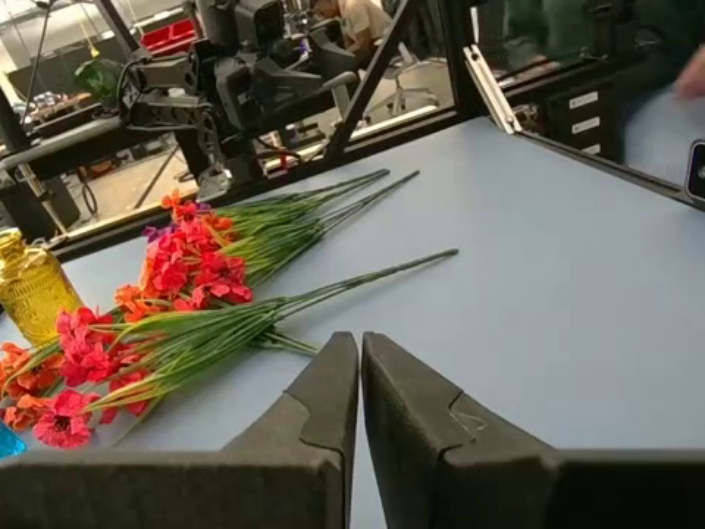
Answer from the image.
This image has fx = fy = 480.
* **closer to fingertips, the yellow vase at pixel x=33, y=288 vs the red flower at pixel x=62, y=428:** the red flower
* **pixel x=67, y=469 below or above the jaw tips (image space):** below
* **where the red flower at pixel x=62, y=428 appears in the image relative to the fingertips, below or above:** below
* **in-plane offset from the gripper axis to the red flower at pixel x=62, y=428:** 7.7 inches left, 6.7 inches down
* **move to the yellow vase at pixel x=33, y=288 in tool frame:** 11.1 inches left, 4.6 inches down, 12.6 inches forward
